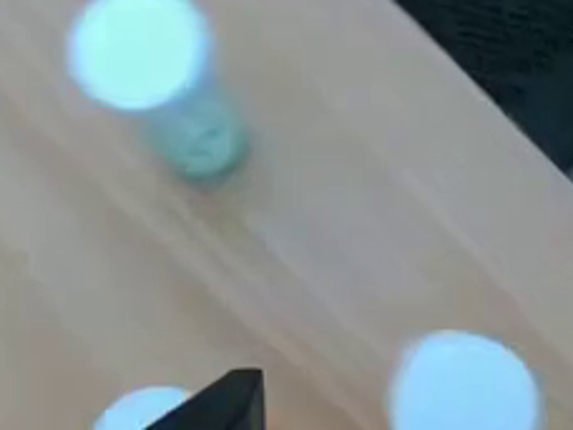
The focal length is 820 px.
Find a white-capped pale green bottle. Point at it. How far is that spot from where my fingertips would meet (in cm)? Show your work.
Where the fingertips would meet: at (437, 401), depth ≈ 10.9 cm
White-capped pale green bottle: at (141, 66), depth ≈ 15.5 cm
Forward = object depth - fingertip depth = 15.5 - 10.9 = 4.6 cm
Right of the fingertips ≈ -5.2 cm
Down from the fingertips ≈ -5.6 cm
Distance = √(forward² + right² + down²) = √(4.6² + (-5.2)² + (-5.6)²) = 8.9 cm
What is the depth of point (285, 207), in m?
0.213
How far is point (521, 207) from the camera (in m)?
0.212
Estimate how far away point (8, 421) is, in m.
0.206
